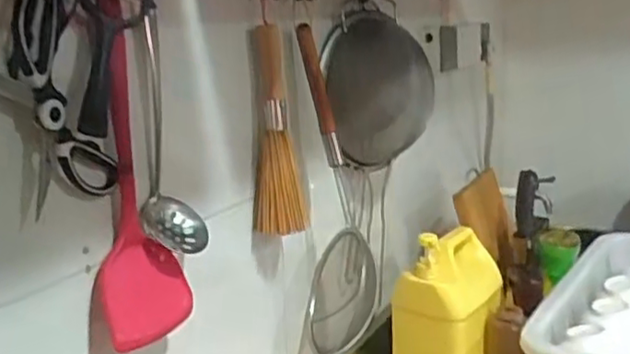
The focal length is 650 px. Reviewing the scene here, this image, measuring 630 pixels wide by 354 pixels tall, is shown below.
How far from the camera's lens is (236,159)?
775mm

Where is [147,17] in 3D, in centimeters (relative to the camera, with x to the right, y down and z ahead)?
(-15.3, -14.6, 59.1)

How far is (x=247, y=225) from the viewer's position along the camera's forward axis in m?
0.790

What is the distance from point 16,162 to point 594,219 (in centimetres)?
191.1

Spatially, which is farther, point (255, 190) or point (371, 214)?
point (371, 214)

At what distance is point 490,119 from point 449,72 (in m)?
0.338

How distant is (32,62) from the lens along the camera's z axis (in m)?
0.491

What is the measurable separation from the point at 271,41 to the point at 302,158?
0.632ft

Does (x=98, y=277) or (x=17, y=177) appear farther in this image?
(x=98, y=277)

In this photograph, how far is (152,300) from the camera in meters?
0.625

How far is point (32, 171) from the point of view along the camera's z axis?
0.522m

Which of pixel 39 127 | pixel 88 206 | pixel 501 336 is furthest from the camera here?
pixel 501 336

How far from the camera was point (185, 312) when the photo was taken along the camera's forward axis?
2.151 ft

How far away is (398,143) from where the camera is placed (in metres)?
1.036

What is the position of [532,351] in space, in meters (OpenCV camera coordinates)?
(0.292, 0.234, 0.891)

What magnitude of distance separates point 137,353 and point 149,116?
0.231 metres

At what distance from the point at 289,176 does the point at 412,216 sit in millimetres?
613

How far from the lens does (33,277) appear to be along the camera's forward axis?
1.792 ft

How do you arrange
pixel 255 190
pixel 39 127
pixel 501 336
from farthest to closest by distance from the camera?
pixel 501 336 > pixel 255 190 > pixel 39 127

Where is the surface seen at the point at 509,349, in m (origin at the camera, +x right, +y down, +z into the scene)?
(0.298, 0.264, 1.015)

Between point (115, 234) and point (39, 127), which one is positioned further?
point (115, 234)

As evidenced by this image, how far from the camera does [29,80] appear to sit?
49.5cm

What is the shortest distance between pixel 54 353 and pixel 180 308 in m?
0.128
